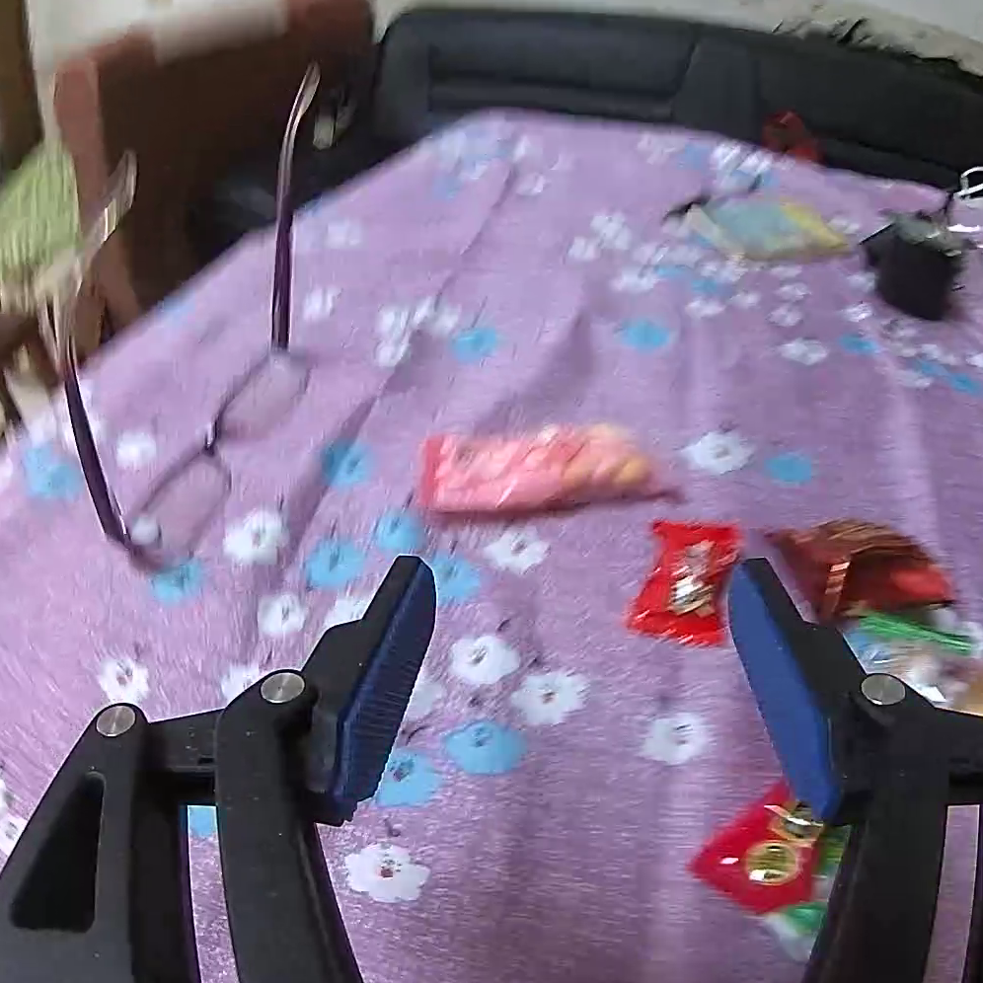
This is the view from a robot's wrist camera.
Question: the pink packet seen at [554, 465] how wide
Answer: Width-wise, the pink packet seen at [554, 465] comes in at 1.1 in.

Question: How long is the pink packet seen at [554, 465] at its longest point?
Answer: The true length of the pink packet seen at [554, 465], not its pixel size, is 3.4 in.

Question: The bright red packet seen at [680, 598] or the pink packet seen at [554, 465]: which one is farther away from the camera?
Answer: Of the bright red packet seen at [680, 598] and the pink packet seen at [554, 465], the more distant from the viewpoint is the pink packet.

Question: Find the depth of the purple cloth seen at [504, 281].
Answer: Looking through the camera, the purple cloth seen at [504, 281] is about 13.5 in away.

